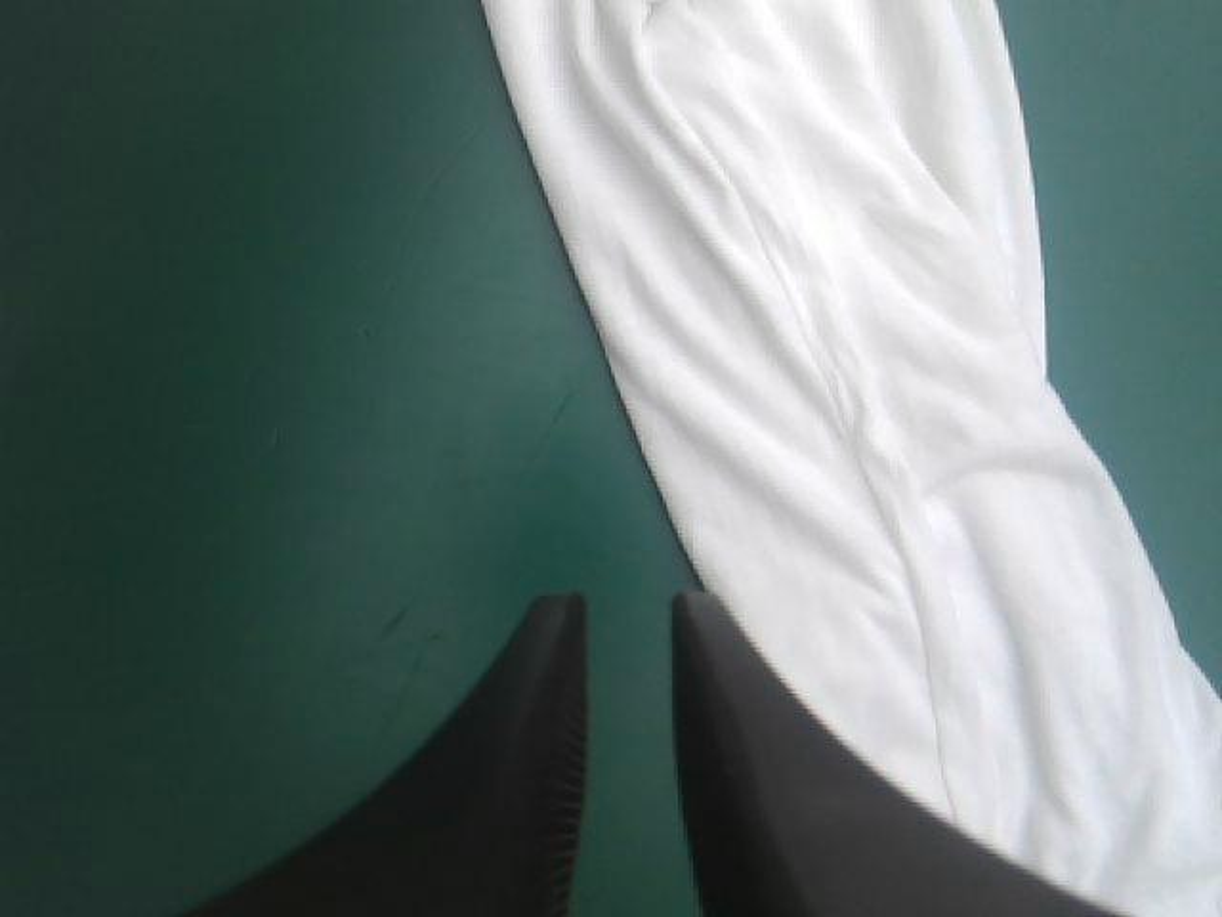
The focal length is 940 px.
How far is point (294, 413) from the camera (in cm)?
29.4
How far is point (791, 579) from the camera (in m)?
0.301
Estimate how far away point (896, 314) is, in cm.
30.7
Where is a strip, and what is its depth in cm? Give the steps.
Pixel: (841, 381)
Edges: (670, 517), (1055, 392)
Size in pixels = √((1055 − 670)² + (517 − 392)²) = 405 px
Actual size ≈ 13.2 cm
Distance = focal length × actual size ÷ size in pixels = 940 × 13.2 ÷ 405 = 30.6 cm
